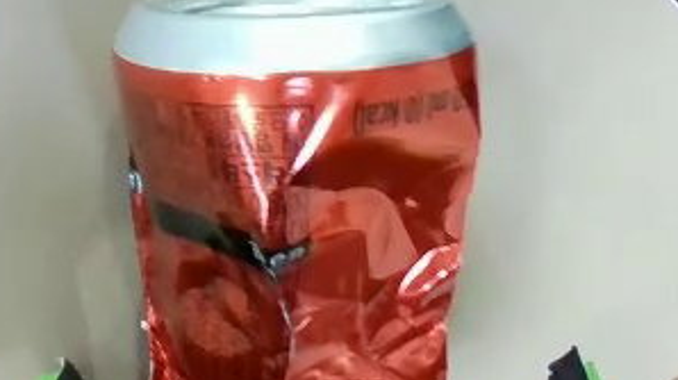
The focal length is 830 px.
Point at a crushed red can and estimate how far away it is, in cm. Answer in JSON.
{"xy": [296, 340], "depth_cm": 11.0}
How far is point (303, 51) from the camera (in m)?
0.095
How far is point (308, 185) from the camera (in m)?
0.100
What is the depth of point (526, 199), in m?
0.169
